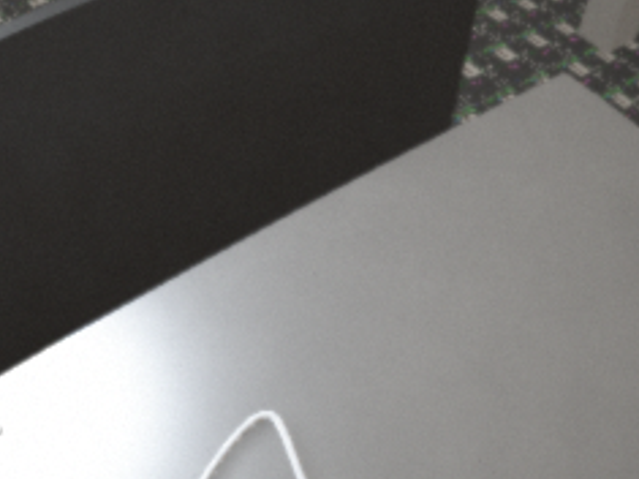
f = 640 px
how much further is pixel <496, 28> than pixel <161, 123> from the cam
Answer in cm.
Answer:
Approx. 130.7 cm.
What's the z-distance of pixel <4, 428> from the camera in cm?
Answer:
Approx. 37.6 cm.
Need depth of pixel <134, 461> from the camera. Answer in cm.
Answer:
Approx. 37.0 cm.
What distance separates pixel <547, 395> from the camera in cm?
Answer:
Approx. 41.5 cm.
Ranking pixel <314, 385> and pixel <564, 1> by distance from the camera, which comes out farther?
Answer:
Pixel <564, 1>.
